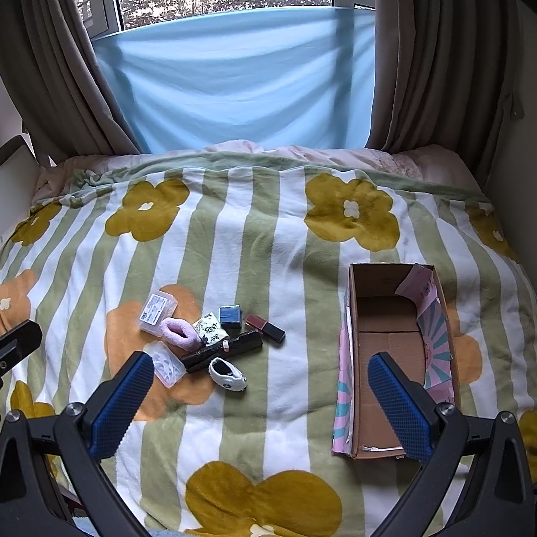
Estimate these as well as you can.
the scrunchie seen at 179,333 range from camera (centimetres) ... 41.7
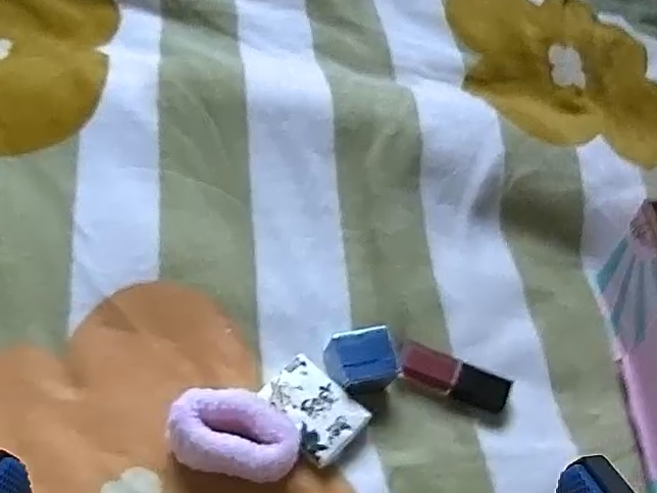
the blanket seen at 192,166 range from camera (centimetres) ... 49.1
